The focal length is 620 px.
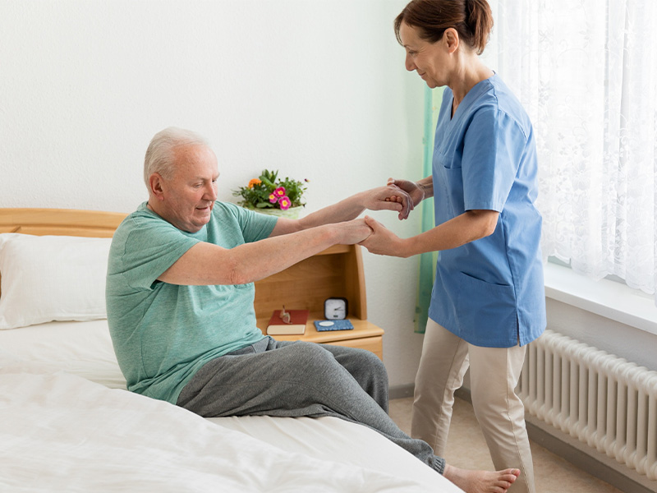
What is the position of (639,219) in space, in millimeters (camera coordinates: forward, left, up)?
(2059, -1039, 89)

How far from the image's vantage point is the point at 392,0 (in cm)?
294

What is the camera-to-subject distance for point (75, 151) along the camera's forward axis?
8.45 ft

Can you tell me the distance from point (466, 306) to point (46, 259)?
60.4 inches

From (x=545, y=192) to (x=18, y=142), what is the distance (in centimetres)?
214

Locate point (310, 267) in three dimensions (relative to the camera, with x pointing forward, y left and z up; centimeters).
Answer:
(290, 8, -10)

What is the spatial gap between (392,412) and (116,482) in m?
2.06

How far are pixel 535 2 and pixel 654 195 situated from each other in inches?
36.1

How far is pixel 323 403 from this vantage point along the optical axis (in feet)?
5.08

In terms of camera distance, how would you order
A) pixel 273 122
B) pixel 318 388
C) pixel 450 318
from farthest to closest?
pixel 273 122 → pixel 450 318 → pixel 318 388

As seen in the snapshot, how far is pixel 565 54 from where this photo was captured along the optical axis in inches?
90.4

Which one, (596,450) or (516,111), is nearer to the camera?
(516,111)

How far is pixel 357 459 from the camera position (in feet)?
4.36

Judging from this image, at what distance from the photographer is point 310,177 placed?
295cm

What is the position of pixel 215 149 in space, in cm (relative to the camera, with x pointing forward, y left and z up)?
(278, 51, 44)

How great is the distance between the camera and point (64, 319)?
7.41 feet

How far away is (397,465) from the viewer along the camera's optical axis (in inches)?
51.9

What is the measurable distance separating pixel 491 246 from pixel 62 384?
3.98 ft

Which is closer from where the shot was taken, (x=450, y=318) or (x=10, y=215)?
(x=450, y=318)

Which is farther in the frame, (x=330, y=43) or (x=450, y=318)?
(x=330, y=43)

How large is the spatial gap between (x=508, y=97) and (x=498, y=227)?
36 centimetres

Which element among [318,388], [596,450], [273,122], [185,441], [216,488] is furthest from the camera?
[273,122]

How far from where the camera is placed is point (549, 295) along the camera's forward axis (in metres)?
2.47
